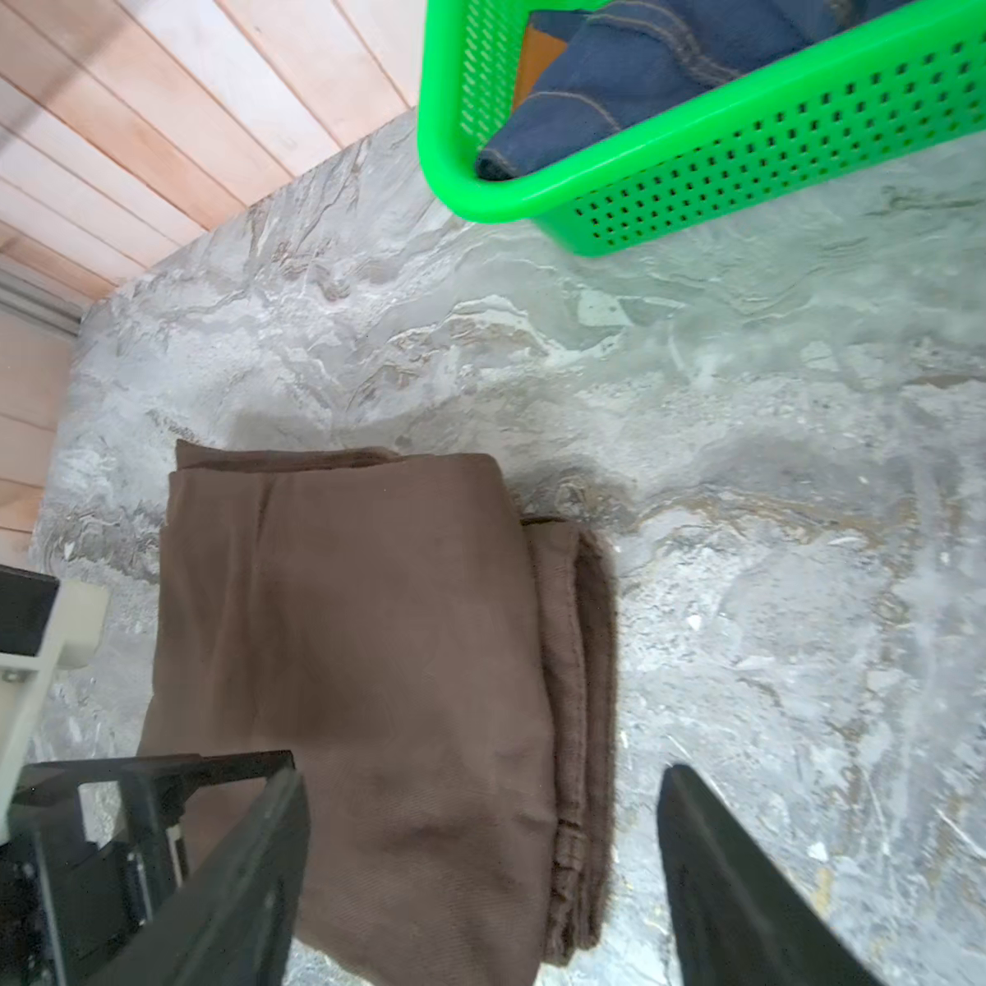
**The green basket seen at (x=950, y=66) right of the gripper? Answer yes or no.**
Yes.

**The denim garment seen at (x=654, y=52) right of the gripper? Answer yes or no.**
Yes.

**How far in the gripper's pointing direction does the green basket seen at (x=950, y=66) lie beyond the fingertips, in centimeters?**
About 16.1 cm.

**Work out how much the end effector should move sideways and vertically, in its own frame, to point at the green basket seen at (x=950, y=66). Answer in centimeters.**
Right: 16.2 cm, up: 12.1 cm.

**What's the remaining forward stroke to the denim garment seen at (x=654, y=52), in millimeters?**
About 209 mm.

